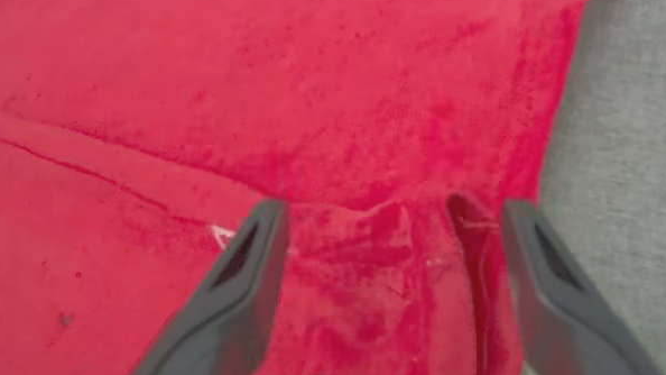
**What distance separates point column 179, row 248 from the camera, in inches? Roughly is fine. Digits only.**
6

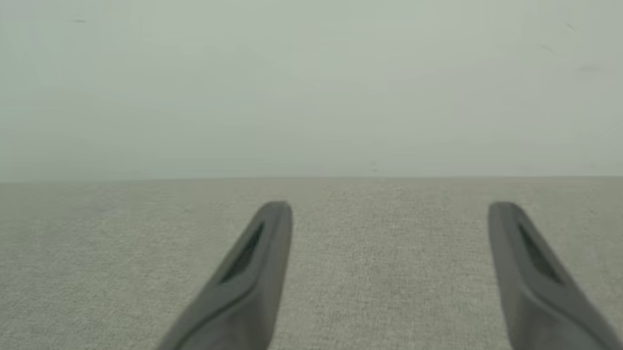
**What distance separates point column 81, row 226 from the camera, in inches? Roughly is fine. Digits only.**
19

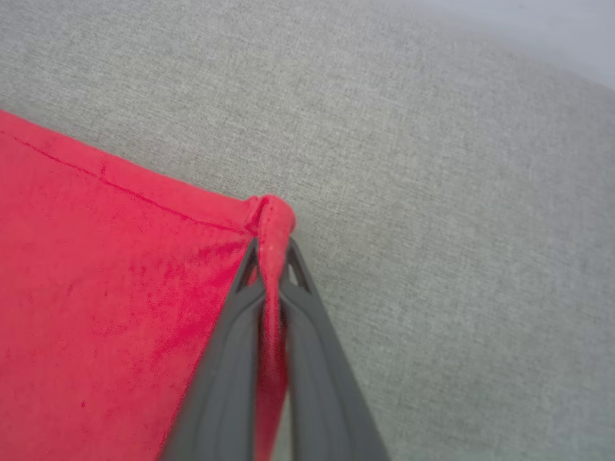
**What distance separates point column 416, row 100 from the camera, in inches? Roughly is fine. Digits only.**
8

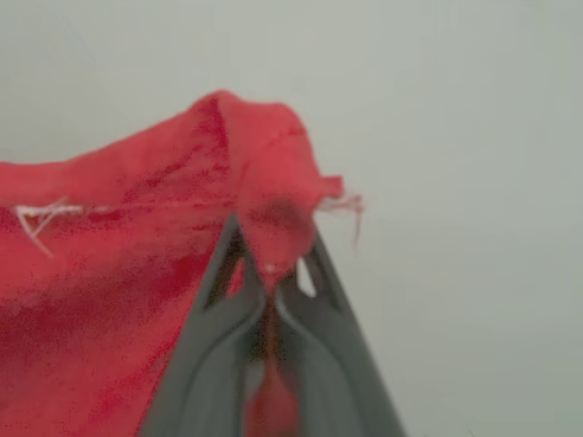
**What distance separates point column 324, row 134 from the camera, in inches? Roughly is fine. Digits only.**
16

